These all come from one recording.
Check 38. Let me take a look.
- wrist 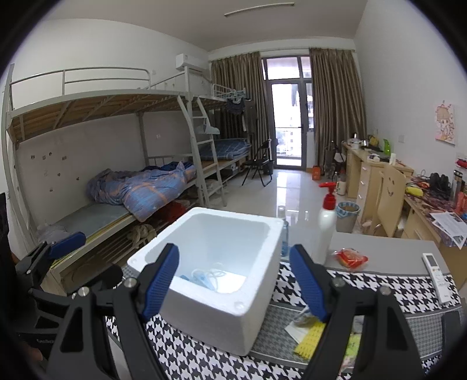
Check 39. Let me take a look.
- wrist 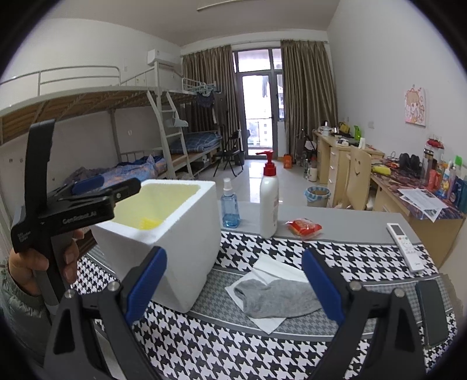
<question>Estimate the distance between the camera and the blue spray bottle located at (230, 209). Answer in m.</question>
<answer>0.45 meters.</answer>
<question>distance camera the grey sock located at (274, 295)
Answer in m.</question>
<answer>0.25 meters.</answer>
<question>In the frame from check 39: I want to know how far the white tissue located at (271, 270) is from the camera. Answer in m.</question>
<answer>0.31 meters.</answer>
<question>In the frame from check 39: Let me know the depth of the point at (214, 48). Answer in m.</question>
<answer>2.95 meters.</answer>
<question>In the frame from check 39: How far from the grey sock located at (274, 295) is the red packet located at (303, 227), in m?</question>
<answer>0.20 meters.</answer>
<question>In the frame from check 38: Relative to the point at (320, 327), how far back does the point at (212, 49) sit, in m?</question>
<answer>3.06 meters.</answer>
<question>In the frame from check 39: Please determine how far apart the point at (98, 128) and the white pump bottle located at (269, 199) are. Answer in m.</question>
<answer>2.64 meters.</answer>
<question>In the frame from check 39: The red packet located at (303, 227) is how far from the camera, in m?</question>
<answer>0.40 meters.</answer>
